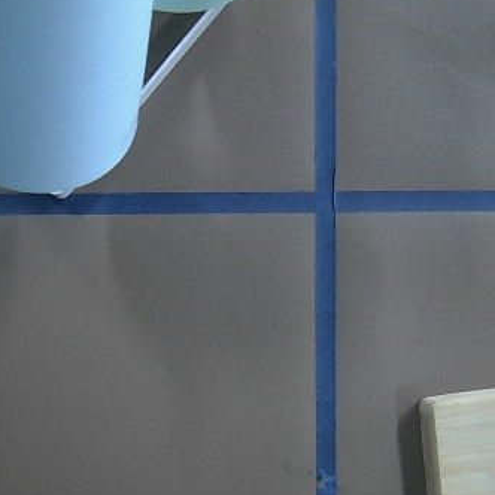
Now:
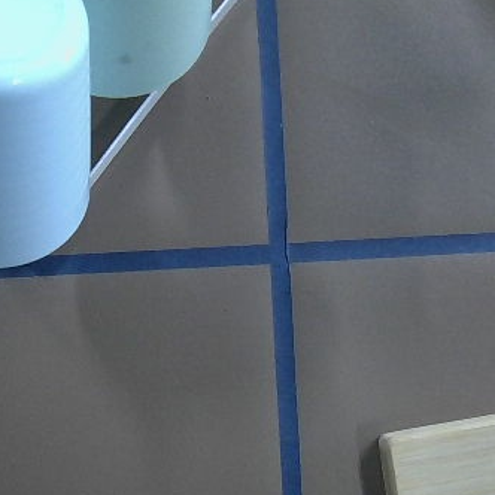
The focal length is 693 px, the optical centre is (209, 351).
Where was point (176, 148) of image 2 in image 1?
[221, 83]
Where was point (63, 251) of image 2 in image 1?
[99, 186]
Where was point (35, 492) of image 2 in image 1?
[57, 443]
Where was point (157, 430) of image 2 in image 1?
[188, 383]
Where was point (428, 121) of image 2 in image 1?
[490, 67]
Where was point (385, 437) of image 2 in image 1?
[427, 401]
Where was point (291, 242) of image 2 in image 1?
[339, 190]
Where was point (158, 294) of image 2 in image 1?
[196, 239]
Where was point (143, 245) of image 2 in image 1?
[182, 186]
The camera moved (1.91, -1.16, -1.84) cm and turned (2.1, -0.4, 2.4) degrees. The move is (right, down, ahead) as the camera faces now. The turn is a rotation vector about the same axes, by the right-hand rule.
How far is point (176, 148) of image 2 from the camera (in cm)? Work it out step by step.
Same point in image 1: (221, 83)
Lens distortion: small
Without the rotation = (221, 83) rotated by (-2.1, 0.4, -2.4) degrees = (215, 111)
Shift in x = 215 - 176 = 39 px
Pixels from centre = 215 - 209 = 6 px
Depth = (focal length × move right - pixels from centre × move ahead) / shift = (693 × 1.91 - 6 × (-1.84)) / 39 = (1323.63 - (-11.04)) / 39 = 1334.67 / 39 = 34.2 cm
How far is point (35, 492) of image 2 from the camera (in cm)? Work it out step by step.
Same point in image 1: (57, 443)
Lens distortion: small
Without the rotation = (57, 443) rotated by (-2.1, 0.4, -2.4) degrees = (66, 475)
Shift in x = 66 - 35 = 31 px
Pixels from centre = 66 - 209 = -143 px
Depth = (focal length × move right - pixels from centre × move ahead) / shift = (693 × 1.91 - (-143) × (-1.84)) / 31 = (1323.63 - 263.12) / 31 = 1060.51 / 31 = 34.2 cm
